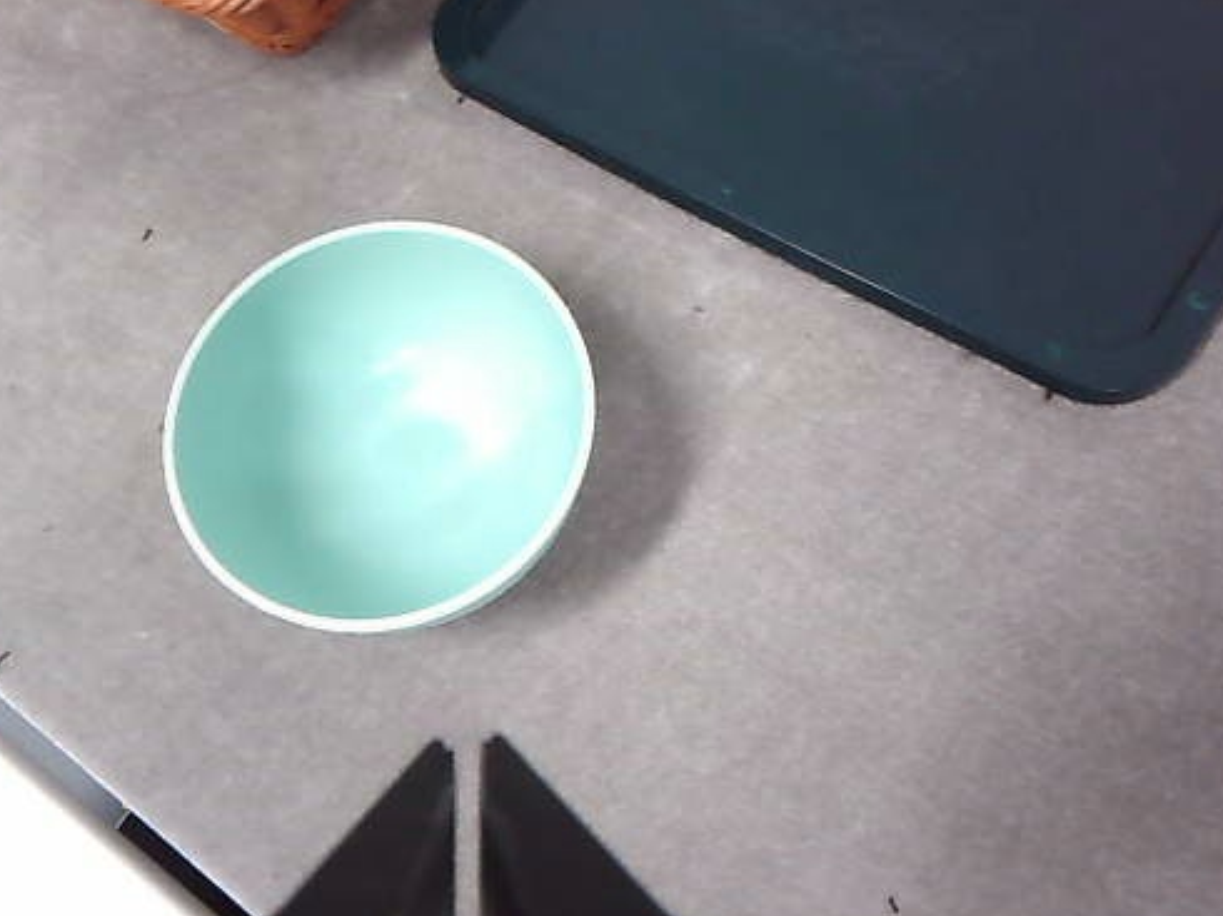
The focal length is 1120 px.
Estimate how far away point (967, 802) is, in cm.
29.7
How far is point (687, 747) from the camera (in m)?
0.315
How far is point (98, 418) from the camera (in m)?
0.389
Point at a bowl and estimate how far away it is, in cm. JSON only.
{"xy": [380, 423], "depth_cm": 36.2}
